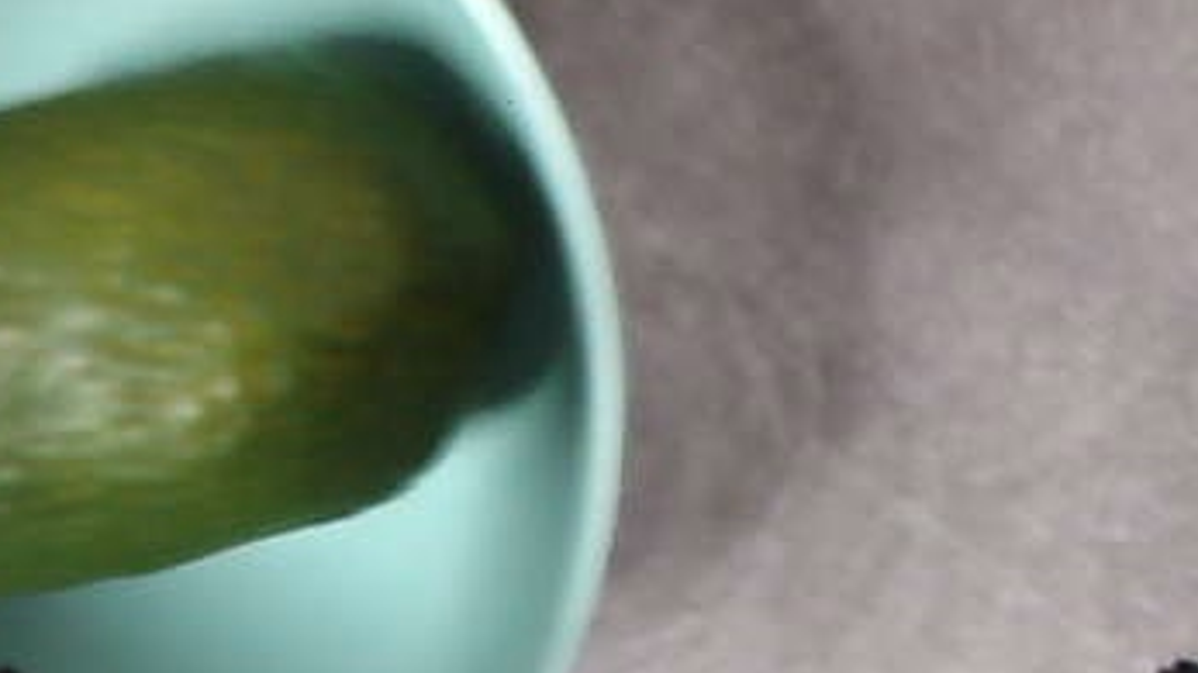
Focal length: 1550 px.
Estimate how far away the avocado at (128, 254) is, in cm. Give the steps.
Actual span ≈ 4.6 cm
Opposite edges: (83, 88), (211, 555)
Span in pixels = √((211 - 83)² + (555 - 88)²) = 484 px
Distance = focal length · actual span / span in pixels = 1550 · 4.6 / 484 = 14.7 cm
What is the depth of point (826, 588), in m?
0.182
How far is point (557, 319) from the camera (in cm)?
17.0
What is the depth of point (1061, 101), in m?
0.173
